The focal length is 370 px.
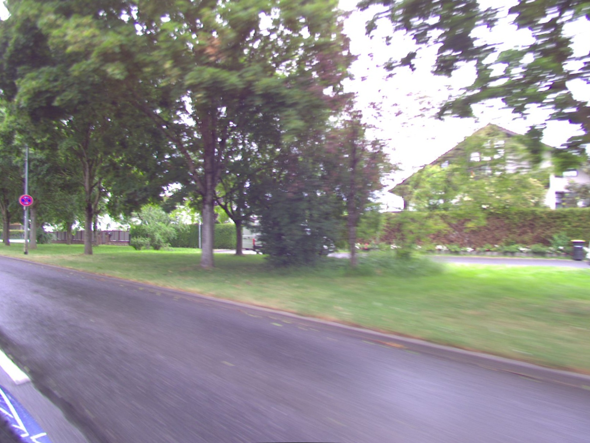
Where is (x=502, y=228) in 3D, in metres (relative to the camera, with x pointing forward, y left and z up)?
(23.55, -13.42, -0.43)

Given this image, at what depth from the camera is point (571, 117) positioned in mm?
6628

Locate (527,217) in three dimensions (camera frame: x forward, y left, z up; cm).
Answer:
(2273, -1448, 24)

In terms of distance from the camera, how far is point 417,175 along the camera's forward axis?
13281mm

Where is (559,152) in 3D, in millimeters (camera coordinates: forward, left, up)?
(8274, -6016, 1526)

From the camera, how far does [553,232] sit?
72.4ft

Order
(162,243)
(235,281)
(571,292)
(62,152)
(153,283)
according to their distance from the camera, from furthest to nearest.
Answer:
1. (162,243)
2. (62,152)
3. (235,281)
4. (153,283)
5. (571,292)

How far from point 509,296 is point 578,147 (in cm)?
305

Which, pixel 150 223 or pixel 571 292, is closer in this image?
pixel 571 292

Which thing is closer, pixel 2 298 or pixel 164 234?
pixel 2 298

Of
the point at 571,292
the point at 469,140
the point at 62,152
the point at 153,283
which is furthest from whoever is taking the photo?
the point at 62,152

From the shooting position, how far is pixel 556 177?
10.4 meters

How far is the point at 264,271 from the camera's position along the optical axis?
13645 millimetres

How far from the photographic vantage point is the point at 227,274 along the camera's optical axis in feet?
40.9

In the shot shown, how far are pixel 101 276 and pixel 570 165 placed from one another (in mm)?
13120

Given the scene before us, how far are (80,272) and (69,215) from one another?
1933 centimetres

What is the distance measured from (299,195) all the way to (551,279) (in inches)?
305

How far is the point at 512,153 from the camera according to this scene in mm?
9458

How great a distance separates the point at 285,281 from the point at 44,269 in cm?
1008

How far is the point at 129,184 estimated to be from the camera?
17376 millimetres

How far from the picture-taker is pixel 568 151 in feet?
27.4

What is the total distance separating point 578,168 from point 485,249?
16.9m
